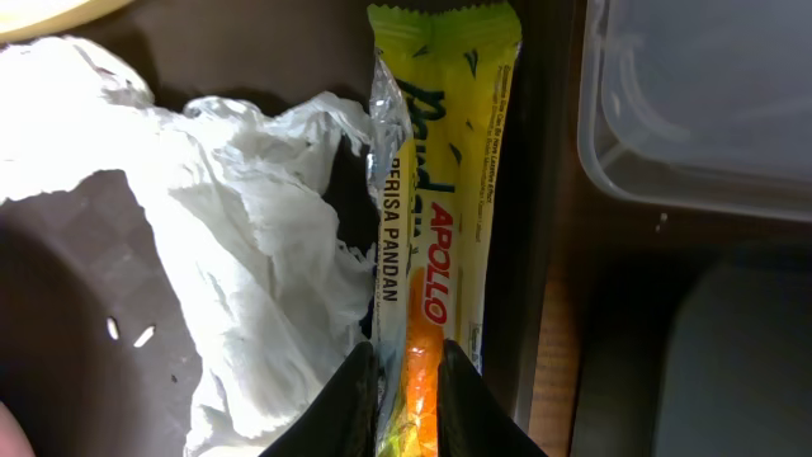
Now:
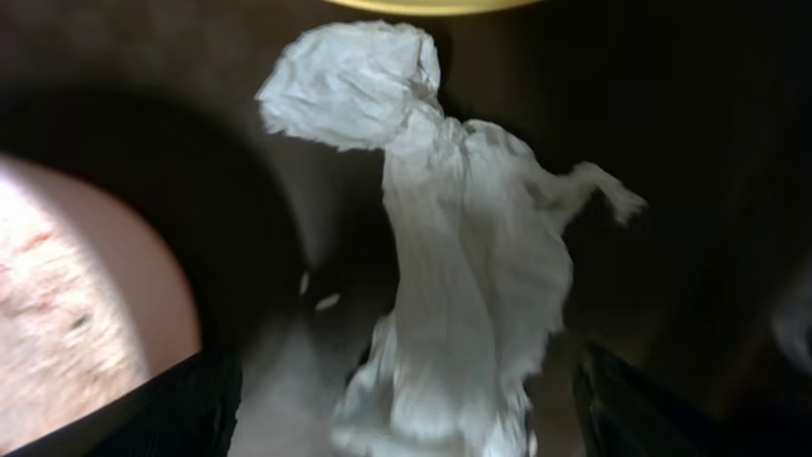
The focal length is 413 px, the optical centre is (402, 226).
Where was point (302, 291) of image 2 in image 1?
[115, 337]
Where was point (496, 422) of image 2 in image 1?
hidden
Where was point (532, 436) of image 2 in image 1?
hidden
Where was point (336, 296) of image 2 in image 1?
[150, 329]
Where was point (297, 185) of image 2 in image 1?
[60, 239]
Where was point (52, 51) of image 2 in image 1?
out of view
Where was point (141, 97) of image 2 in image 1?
out of view
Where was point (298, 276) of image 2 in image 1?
[103, 326]
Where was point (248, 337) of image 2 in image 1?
[82, 407]
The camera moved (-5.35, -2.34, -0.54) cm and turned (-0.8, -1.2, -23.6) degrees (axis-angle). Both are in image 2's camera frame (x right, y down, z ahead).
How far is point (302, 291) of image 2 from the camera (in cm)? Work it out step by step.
Match in image 1: (115, 337)
Lens distortion: small
With the camera's turn undone = (115, 337) rotated by (0.8, 1.2, 23.6) degrees = (109, 209)
Parallax in x = 109 - 302 = -193 px
Pixels from centre = 109 - 402 = -293 px
Depth = (focal length · move right - pixels from centre · move ahead) / parallax = (413 · (-5.35) - (-293) · (-0.54)) / (-193) = (-2209.55 - 158.22) / (-193) = -2367.77 / (-193) = 12.3 cm
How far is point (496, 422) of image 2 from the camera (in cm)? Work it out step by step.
Match in image 1: hidden, so can't triangulate
Estimated depth ≈ 11.1 cm
